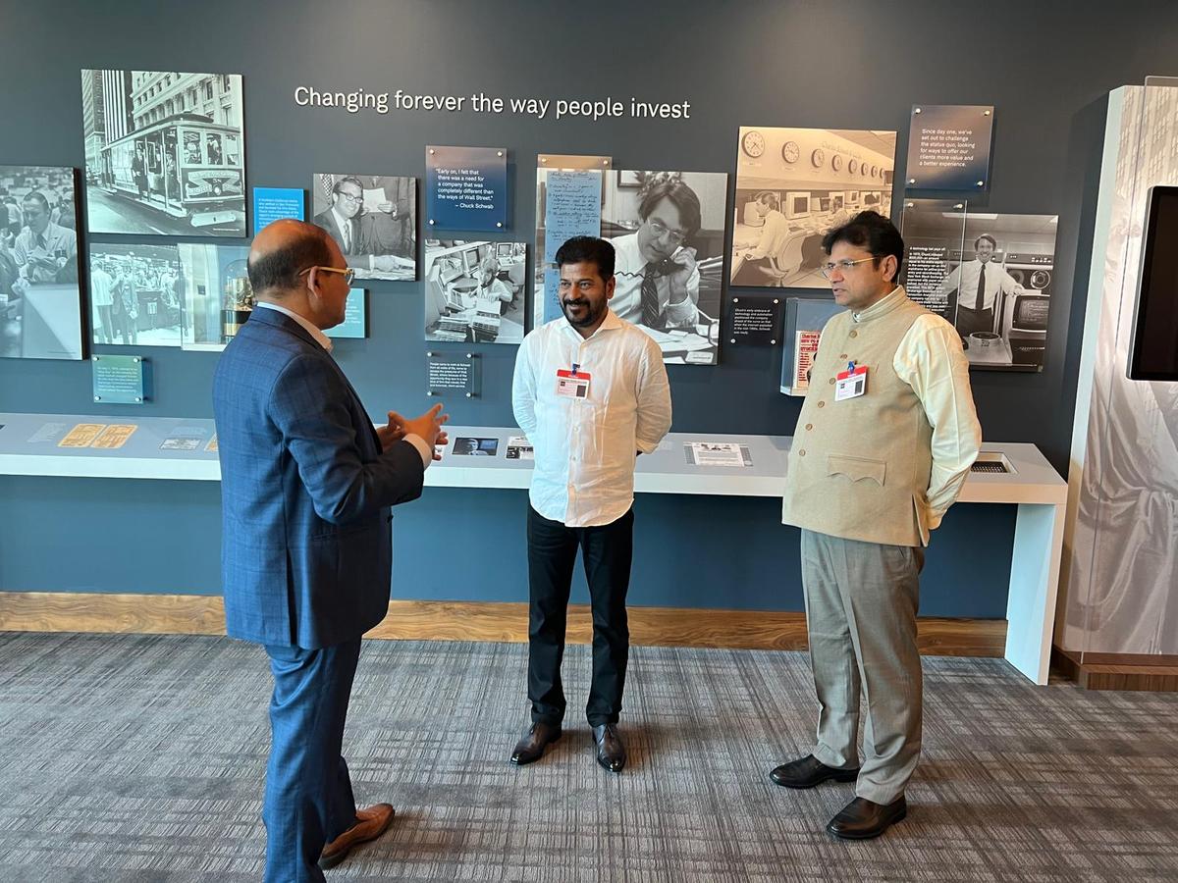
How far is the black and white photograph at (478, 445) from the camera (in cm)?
358.2
